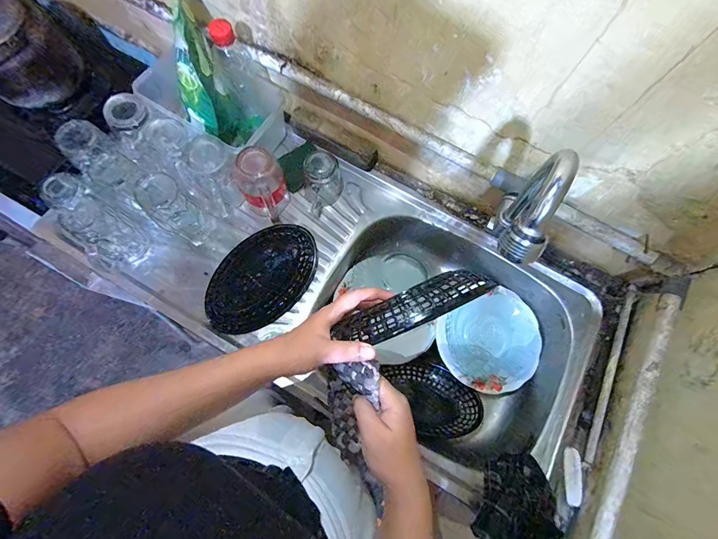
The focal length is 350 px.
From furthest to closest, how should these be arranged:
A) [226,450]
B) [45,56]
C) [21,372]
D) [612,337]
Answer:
1. [21,372]
2. [45,56]
3. [612,337]
4. [226,450]

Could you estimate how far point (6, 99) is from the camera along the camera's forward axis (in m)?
0.691

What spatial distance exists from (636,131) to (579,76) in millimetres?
95

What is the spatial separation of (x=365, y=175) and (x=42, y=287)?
137.0cm

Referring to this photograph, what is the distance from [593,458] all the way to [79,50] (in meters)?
1.231

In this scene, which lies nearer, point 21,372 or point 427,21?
point 427,21

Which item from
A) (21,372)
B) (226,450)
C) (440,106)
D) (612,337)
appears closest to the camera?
(226,450)

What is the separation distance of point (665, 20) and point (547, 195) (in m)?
0.206

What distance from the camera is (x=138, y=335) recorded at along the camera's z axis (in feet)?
4.375

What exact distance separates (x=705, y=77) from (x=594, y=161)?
140mm

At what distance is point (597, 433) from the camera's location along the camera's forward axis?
55.4 cm

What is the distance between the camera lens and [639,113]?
38.2 centimetres

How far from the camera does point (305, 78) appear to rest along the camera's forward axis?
1.879ft

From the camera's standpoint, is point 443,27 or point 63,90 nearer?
point 443,27

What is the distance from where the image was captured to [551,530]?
1.576 feet

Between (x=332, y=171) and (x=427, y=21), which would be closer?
(x=427, y=21)

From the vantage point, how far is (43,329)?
129.7 cm

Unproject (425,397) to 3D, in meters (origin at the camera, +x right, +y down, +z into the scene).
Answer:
(0.131, 0.252, 0.686)

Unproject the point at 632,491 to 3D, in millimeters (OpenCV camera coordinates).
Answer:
(357, 288, 454)

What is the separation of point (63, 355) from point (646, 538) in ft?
5.600

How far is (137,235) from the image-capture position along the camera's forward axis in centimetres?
59.0

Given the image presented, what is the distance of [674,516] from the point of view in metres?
0.401

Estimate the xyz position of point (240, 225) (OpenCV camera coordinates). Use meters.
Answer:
(-0.229, -0.084, 0.673)
